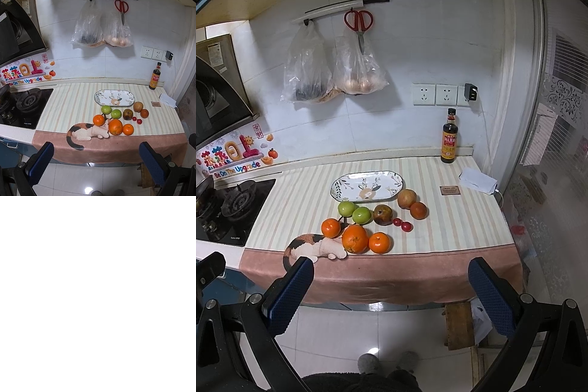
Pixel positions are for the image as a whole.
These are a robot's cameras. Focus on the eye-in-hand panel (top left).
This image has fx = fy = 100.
measured depth of the soy sauce bottle at <155, 77> (millimetres): 683
the oval patterned plate at <114, 97> maximum length (millimetres): 290
the gas hob at <23, 107> range from camera (millimetres): 668
estimated depth of the brown apple at <127, 114> (millimetres): 564
